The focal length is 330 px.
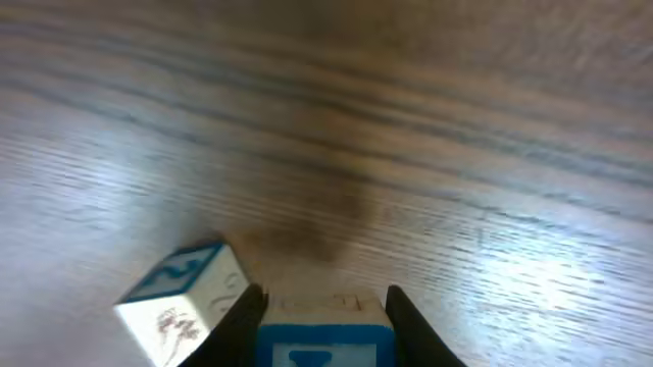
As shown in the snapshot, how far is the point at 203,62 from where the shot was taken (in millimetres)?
101

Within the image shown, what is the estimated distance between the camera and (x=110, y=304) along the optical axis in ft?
0.507

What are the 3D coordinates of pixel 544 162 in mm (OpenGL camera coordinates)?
(62, 6, -93)

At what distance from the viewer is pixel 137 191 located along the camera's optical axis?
0.125m

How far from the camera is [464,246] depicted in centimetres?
10.8

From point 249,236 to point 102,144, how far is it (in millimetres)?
63

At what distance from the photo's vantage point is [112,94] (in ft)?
0.364

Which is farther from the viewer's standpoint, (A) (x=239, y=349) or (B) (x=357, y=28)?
(B) (x=357, y=28)

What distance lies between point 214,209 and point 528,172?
0.103 meters

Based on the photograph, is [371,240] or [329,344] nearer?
[329,344]

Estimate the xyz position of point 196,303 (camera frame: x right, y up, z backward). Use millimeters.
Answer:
(-40, -38, -103)

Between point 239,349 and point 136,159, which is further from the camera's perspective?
point 136,159

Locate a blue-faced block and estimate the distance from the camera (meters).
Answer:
(324, 336), 0.069 meters

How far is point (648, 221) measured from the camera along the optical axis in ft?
0.307

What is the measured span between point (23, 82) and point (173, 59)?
0.061 meters

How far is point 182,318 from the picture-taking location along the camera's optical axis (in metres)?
0.103

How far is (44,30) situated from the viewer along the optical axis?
4.21 inches

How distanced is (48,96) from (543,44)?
0.514 ft
